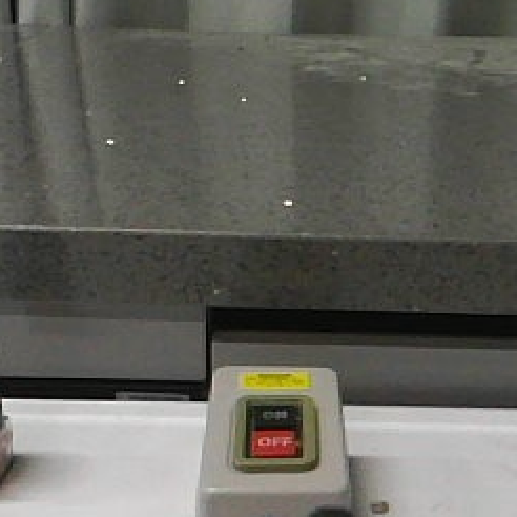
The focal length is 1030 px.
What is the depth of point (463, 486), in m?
0.47
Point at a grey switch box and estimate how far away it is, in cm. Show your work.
Pixel: (272, 457)
Edges: (200, 479), (347, 479)
Apparent size = 347 - 200 = 147 px
True size: about 5.5 cm
Depth = focal length * true size / apparent size = 1030 * 5.5 / 147 = 38.5 cm
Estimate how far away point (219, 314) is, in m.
0.53
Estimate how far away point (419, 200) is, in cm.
55.4
